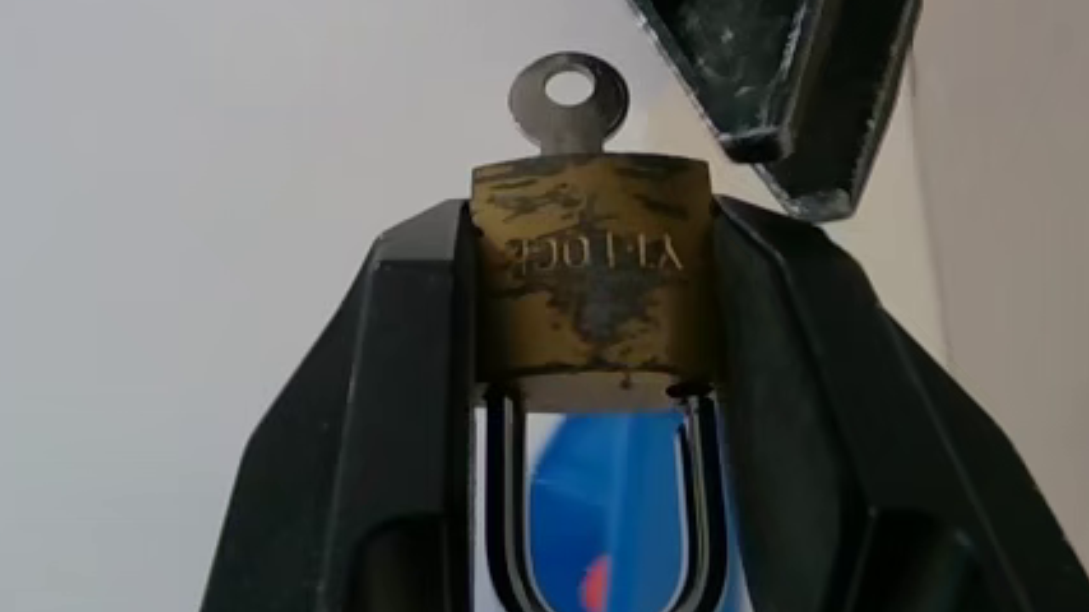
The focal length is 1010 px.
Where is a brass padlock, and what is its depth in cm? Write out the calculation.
Pixel: (598, 320)
Edges: (588, 56), (599, 408)
Size in the image = sqrt((599 - 588)**2 + (408 - 56)**2) = 352 px
Real size ~ 3.3 cm
Depth = focal length * real size / size in the image = 1010 * 3.3 / 352 = 9.5 cm
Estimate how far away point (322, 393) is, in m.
0.07
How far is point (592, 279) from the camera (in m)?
0.09
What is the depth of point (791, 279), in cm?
7.9
